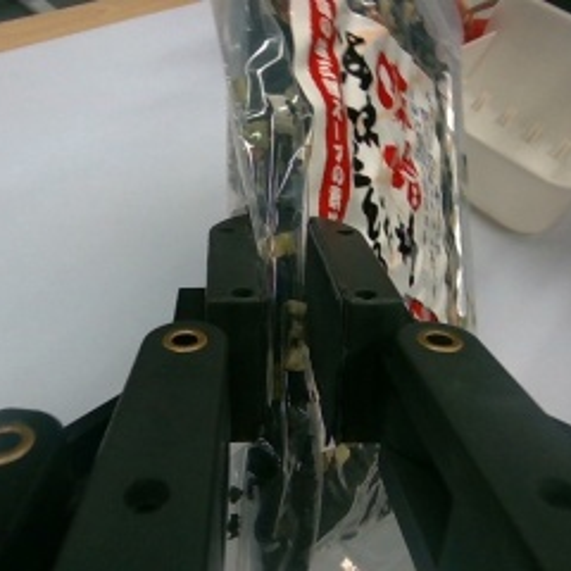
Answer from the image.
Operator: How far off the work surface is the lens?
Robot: 0.220 metres
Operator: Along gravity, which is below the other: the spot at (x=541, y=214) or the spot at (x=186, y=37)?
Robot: the spot at (x=186, y=37)
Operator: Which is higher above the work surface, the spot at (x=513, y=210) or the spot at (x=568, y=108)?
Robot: the spot at (x=568, y=108)
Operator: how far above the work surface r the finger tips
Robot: 0.141 metres
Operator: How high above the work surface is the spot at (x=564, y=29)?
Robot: 0.086 metres
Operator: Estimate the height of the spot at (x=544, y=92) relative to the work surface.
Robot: 0.042 metres
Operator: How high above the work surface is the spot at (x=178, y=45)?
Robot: 0.000 metres
